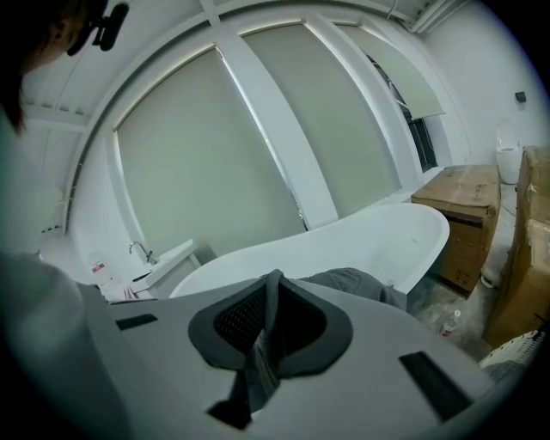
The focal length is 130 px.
Q: Give the depth of the point at (x=258, y=259) relative to the camera.
A: About 0.809 metres
Q: The point at (x=346, y=259) closer than 0.3 metres to the lens?
A: No
Q: From where this photo was taken, how far away is the point at (x=331, y=111)?
A: About 0.796 metres
Q: What's the straight distance from the point at (x=276, y=221) over to the point at (x=194, y=268)?
A: About 0.682 metres
Q: Measure the straight-line distance from the point at (x=346, y=259) to the point at (x=174, y=119).
A: About 1.743 metres
